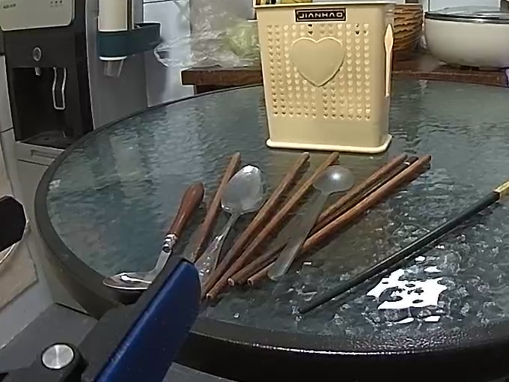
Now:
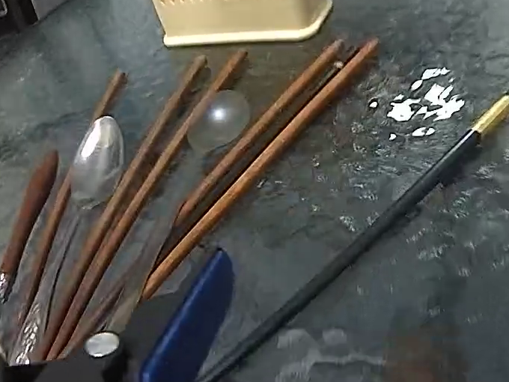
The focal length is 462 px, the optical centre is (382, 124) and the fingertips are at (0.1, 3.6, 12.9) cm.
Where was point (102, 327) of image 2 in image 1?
[275, 258]
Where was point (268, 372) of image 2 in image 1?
[381, 291]
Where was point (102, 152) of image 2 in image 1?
[256, 181]
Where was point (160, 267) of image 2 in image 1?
[312, 237]
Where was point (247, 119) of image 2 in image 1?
[353, 181]
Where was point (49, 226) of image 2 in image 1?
[210, 216]
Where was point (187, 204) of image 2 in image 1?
[325, 211]
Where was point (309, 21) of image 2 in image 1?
[380, 143]
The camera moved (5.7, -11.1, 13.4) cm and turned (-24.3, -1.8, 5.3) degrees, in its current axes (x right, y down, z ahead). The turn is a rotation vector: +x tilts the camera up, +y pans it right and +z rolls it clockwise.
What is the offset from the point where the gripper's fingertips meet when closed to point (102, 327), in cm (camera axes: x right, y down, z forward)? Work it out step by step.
Match in image 1: (275, 258)
Lens distortion: too large to triangulate
Depth by eye ≈ 14.7 cm
Right of the camera ≈ -11.2 cm
Down from the camera ≈ 8.1 cm
From the fingertips = (right, down, depth) − fingertips = (-11.2, 8.1, 14.7) − (0.1, 3.6, 12.9) = (-11.3, 4.5, 1.8) cm
Between the fingers? no
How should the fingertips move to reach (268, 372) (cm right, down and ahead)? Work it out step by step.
Match in image 1: (381, 291)
Lens distortion: too large to triangulate
Depth by eye ≈ 14.0 cm
Right of the camera ≈ -3.9 cm
Down from the camera ≈ 8.6 cm
From the fingertips = (right, down, depth) − fingertips = (-3.9, 8.6, 14.0) − (0.1, 3.6, 12.9) = (-4.0, 5.0, 1.1) cm
Between the fingers? no
